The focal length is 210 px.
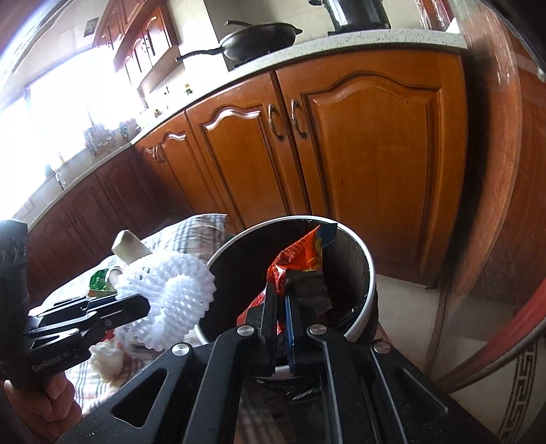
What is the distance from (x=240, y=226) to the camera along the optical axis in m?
1.020

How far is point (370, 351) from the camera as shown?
66 mm

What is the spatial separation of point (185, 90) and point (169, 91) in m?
0.302

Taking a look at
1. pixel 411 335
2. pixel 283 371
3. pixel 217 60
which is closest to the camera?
pixel 283 371

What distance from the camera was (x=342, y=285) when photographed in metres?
0.288

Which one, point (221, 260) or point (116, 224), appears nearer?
point (221, 260)

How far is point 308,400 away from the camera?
15.4 centimetres

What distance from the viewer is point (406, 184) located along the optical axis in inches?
17.22

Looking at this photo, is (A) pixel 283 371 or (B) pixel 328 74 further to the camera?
(B) pixel 328 74

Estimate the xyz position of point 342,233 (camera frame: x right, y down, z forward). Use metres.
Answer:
(0.077, -0.001, 0.243)

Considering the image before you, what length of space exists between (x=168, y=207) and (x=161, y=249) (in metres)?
1.283

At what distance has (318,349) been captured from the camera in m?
0.071

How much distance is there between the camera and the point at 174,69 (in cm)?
118.4

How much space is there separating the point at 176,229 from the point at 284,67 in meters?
0.459

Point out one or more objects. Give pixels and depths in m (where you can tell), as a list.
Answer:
- pan (259, 39)
- orange snack wrapper (300, 253): 0.127 m

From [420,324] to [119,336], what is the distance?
0.770 metres

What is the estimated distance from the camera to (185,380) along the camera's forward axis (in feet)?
0.177

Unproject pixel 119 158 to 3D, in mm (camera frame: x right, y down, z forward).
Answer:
(-1160, -552, 1147)
